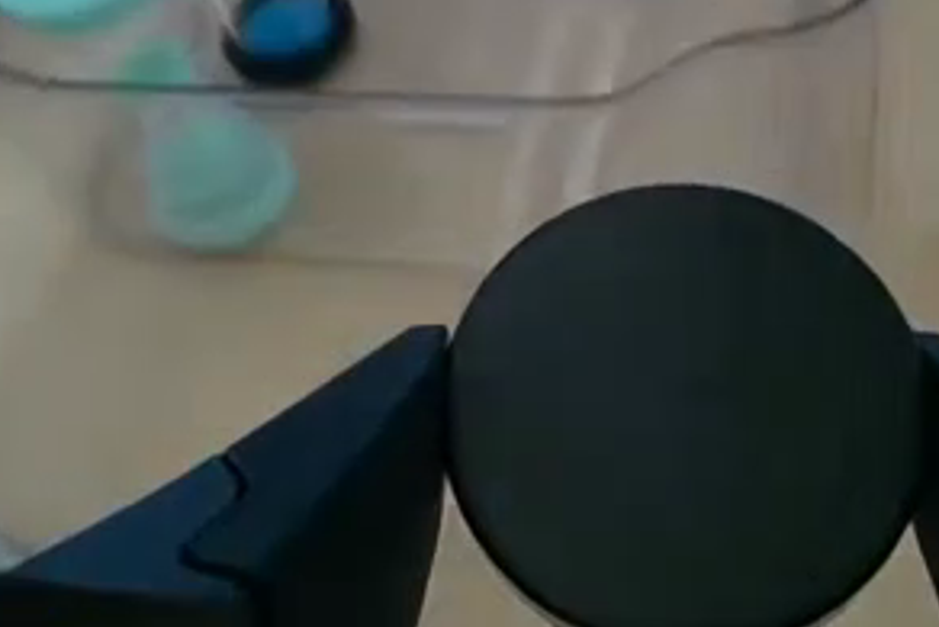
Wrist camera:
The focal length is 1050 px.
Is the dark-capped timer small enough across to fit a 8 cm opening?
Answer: Yes.
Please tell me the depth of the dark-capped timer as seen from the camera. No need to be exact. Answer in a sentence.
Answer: The dark-capped timer is at a depth of 9 cm.
